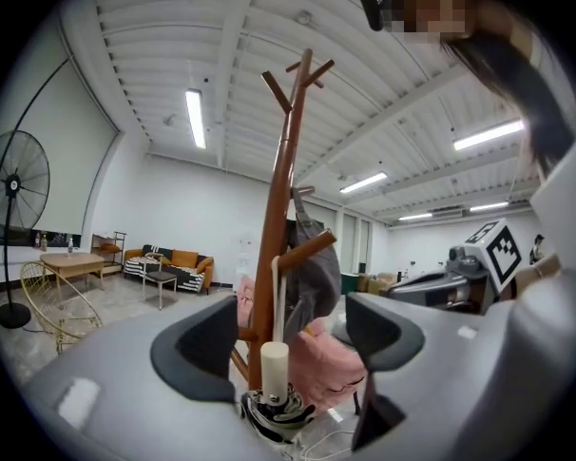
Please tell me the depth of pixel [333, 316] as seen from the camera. 7.1 ft
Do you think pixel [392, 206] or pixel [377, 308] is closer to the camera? Pixel [377, 308]
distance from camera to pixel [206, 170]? 9.7 ft
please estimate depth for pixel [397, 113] 3.6 ft
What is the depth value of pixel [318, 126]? 5.9 ft
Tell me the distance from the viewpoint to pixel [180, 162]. 8.9 ft
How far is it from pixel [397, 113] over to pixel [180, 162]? 13.5 ft
